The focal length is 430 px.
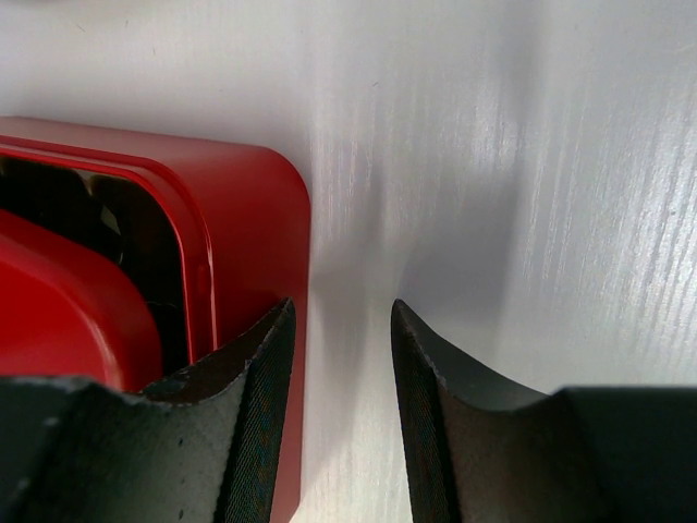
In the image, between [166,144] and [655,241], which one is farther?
[166,144]

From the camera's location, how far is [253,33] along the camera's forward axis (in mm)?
143

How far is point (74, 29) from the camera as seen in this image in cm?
17.5

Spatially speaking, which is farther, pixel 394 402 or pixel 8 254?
pixel 394 402

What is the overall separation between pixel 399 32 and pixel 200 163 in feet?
0.23

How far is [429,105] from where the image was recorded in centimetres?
12.6

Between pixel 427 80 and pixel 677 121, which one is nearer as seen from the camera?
pixel 677 121

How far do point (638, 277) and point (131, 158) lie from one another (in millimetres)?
142

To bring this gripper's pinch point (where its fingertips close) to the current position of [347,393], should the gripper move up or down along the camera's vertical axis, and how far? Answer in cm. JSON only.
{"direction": "down", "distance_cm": 3.5}

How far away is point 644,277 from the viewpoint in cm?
11.5

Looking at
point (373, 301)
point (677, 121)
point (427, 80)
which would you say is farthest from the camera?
point (373, 301)

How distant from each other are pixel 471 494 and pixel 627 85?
103 millimetres

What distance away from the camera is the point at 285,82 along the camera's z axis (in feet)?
0.47

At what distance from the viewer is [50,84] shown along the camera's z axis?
190 mm

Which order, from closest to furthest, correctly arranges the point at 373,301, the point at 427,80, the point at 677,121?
the point at 677,121
the point at 427,80
the point at 373,301

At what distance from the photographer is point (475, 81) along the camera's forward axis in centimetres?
11.9

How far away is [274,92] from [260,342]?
0.288 ft

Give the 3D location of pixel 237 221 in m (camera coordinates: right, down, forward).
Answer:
(-0.031, -0.011, 0.118)

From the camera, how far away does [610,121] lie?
4.27 inches

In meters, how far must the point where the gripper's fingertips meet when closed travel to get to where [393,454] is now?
0.07

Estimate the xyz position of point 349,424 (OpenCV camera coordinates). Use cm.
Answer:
(0.0, 6.6, 17.3)

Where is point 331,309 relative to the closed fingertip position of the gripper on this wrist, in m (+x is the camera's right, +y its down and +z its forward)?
(-0.004, 0.000, 0.011)

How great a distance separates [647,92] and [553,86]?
0.02 meters

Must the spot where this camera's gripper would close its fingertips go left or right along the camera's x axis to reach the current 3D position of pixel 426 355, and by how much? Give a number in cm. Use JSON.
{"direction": "right", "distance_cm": 2.0}

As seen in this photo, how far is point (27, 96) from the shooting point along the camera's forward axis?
0.20 meters

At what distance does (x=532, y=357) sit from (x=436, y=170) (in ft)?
0.22

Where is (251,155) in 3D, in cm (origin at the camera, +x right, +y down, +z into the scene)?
(-3.2, -3.4, 13.9)
